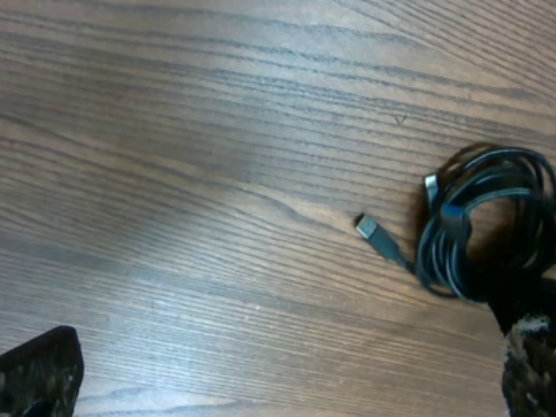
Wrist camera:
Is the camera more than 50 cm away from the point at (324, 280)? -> No.
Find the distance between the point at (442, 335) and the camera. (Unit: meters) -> 0.346 m.
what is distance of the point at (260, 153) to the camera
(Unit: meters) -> 0.277 m.
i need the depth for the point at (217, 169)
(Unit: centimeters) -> 27.6 cm.
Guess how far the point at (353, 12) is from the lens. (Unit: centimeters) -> 26.0 cm.
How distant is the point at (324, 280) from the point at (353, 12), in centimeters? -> 17.9 cm.
